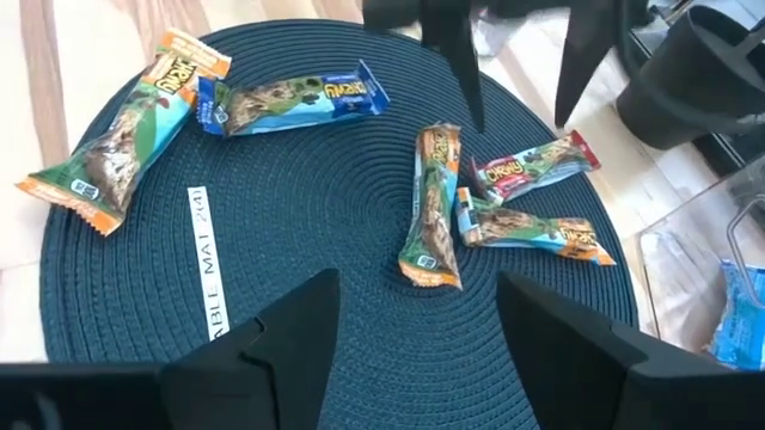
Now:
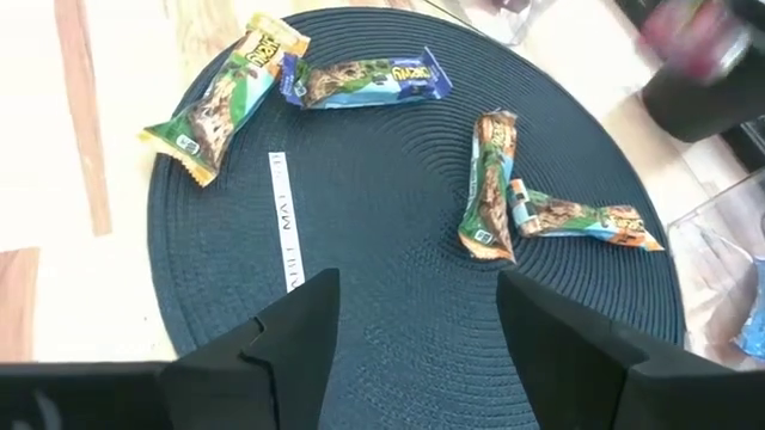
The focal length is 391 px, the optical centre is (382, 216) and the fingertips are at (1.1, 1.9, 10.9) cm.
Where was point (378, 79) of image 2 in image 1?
[309, 98]
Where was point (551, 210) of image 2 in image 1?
[496, 220]
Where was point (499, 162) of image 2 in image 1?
[441, 180]
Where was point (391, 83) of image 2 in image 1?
[323, 101]
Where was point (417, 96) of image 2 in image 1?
[354, 112]
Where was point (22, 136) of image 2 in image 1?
out of view
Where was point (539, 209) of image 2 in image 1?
[483, 218]
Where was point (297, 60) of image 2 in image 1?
[215, 83]
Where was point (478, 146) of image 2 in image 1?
[420, 162]
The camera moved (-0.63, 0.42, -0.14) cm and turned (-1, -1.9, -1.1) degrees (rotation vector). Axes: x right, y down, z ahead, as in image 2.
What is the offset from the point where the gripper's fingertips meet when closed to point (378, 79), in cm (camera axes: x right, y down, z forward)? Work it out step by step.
Same point in image 1: (309, 98)
Lens distortion: too large to triangulate
Depth ≈ 27.0 cm
Right of the camera = (x - centre x) · depth / focal length = (378 - 382) · 27.0 / 391 = -0.3 cm
Down from the camera = (y - centre y) · depth / focal length = (79 - 216) · 27.0 / 391 = -9.5 cm
From the fingertips = (right, down, depth) - fingertips = (-0.3, -9.5, 27.0) - (1.1, 1.9, 10.9) = (-1.4, -11.4, 16.1) cm
Between the fingers? no
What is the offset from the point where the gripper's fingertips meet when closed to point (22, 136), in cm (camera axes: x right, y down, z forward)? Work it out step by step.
Same point in image 1: out of view, so can't triangulate
Depth ≈ 19.8 cm
Right of the camera ≈ -18.5 cm
Down from the camera ≈ -4.1 cm
From the fingertips = (right, down, depth) - fingertips = (-18.5, -4.1, 19.8) - (1.1, 1.9, 10.9) = (-19.6, -6.0, 8.9) cm
Between the fingers? no
